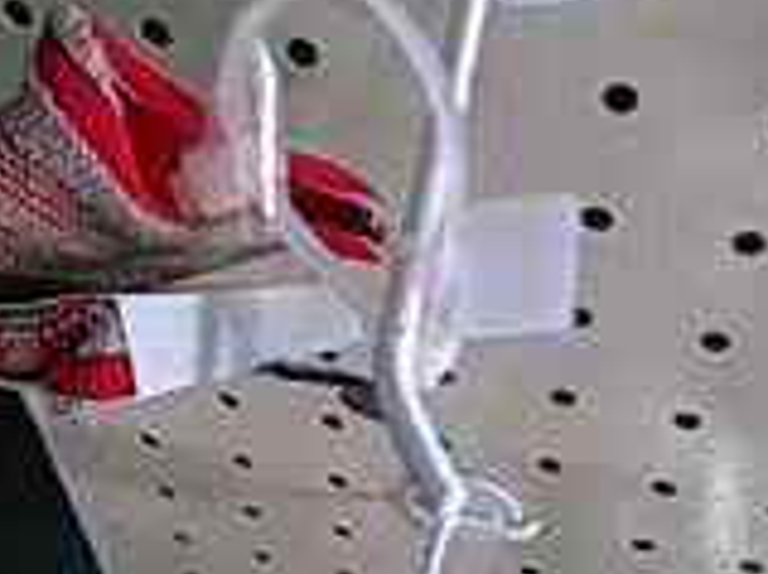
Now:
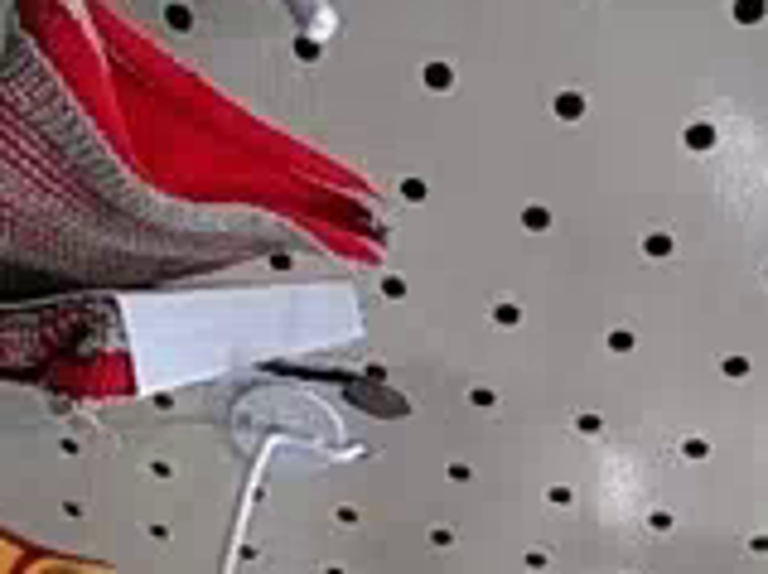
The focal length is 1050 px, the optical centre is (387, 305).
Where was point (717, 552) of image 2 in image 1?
out of view
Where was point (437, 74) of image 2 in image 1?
[595, 217]
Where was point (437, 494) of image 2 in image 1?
[620, 561]
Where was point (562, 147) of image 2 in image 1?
[743, 277]
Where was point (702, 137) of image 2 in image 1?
out of view
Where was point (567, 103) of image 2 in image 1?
[747, 242]
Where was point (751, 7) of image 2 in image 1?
out of view
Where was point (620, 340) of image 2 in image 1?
out of view
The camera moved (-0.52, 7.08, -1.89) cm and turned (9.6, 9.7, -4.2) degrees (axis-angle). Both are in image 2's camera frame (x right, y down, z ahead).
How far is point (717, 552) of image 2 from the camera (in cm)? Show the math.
In image 1: out of view, so can't triangulate
Depth: about 30.5 cm
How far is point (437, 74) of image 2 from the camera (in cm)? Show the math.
In image 1: (595, 217)
Lens distortion: small
Without the rotation = (595, 217) rotated by (-9.6, -9.7, 4.2) degrees = (414, 402)
Disparity in y = 402 - 74 = 328 px
Pixels from centre = 402 - 305 = 97 px
Depth = (focal length * move down - pixels from centre * move ahead) / disparity = (1050 * 7.08 - 97 * (-1.89)) / 328 = (7434 - (-183.33)) / 328 = 7617.33 / 328 = 23.2 cm
